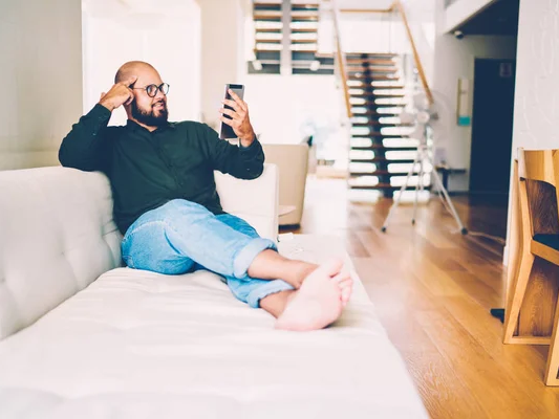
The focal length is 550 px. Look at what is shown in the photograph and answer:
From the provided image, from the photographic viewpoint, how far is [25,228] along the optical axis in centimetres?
139

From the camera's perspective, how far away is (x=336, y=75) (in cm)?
1019

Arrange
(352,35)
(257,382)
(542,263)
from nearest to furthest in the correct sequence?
(257,382) < (542,263) < (352,35)

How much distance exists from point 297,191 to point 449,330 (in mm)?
3003

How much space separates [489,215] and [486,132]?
9.76 feet

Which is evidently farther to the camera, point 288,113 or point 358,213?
point 288,113

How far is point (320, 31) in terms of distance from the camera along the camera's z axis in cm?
1122

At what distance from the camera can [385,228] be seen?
517cm

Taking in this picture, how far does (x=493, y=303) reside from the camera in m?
2.90

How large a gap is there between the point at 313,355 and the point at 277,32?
1081cm

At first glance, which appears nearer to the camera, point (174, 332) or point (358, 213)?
point (174, 332)

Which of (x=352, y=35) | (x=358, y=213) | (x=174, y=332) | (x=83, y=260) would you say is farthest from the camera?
(x=352, y=35)

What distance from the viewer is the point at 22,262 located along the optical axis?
4.42ft

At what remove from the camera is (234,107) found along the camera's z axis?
1.96 metres

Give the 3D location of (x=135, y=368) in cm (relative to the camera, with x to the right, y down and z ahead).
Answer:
(-28, 31, 106)

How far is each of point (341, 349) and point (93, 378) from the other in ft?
1.63

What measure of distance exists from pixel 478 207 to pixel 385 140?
295 cm

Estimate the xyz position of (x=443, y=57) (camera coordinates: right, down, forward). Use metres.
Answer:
(2.60, -2.43, 8.72)

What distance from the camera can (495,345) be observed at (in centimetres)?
231

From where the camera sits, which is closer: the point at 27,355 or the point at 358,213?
the point at 27,355

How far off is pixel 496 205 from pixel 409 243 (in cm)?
322

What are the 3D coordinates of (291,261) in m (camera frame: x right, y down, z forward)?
(0.03, 0.13, 1.38)

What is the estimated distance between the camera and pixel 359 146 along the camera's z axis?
30.0 ft
